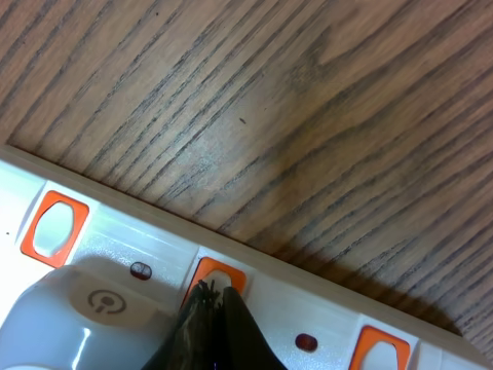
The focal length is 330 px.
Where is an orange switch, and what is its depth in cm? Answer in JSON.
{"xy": [61, 216], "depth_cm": 10.8}
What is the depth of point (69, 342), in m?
0.075
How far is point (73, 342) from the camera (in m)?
0.075
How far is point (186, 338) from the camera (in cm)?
6.5
